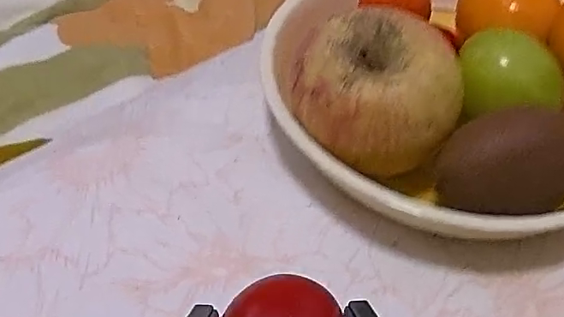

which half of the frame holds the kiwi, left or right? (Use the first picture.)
Right.
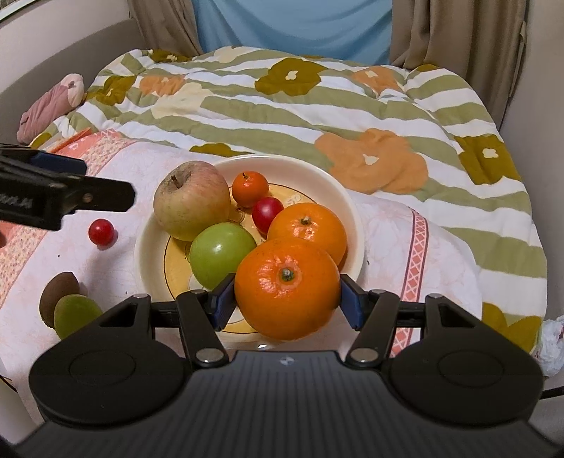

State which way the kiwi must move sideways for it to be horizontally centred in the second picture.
Right.
